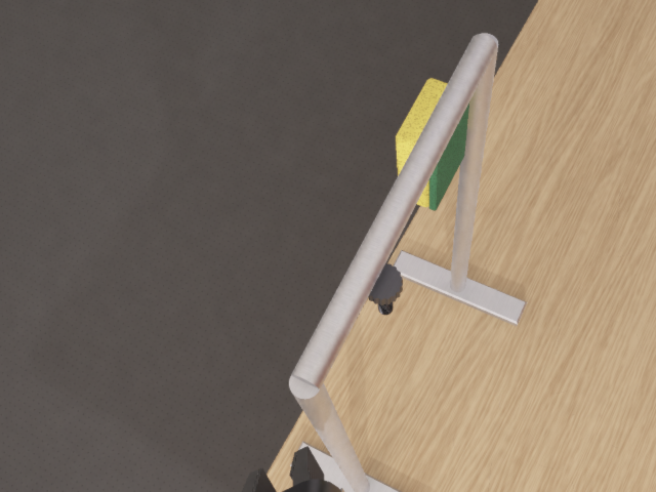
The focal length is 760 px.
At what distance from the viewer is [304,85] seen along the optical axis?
1886 millimetres

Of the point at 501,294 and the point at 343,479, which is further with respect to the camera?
the point at 501,294

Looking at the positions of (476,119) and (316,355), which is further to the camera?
(476,119)

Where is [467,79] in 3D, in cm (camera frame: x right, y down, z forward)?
(8.9, -10.6, 48.7)

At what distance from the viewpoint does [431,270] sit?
908mm

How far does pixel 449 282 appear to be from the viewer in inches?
35.38

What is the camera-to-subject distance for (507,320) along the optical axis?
87.3 cm

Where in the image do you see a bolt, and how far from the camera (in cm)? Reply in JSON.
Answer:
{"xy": [386, 289], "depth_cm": 45.2}

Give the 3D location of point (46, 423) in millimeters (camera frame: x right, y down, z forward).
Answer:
(-587, 371, 1595)

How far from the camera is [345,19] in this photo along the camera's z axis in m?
1.958

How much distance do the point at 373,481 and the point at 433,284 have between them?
23.5 centimetres

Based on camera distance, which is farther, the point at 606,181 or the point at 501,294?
the point at 606,181

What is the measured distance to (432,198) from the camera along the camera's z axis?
56.1 cm

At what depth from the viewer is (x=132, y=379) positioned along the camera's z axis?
1.614 m

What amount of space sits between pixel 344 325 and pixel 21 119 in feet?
5.723

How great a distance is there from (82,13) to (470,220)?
1.677m

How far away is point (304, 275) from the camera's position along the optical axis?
5.482 feet

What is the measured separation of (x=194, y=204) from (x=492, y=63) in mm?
1333
